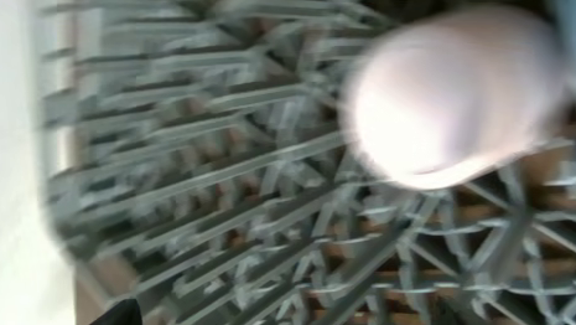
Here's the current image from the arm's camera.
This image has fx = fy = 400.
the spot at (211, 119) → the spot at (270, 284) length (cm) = 15.2
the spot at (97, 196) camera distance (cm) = 45.7
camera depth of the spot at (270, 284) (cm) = 35.0
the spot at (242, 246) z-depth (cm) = 35.7
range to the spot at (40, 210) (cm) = 60.5
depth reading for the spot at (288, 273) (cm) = 33.5
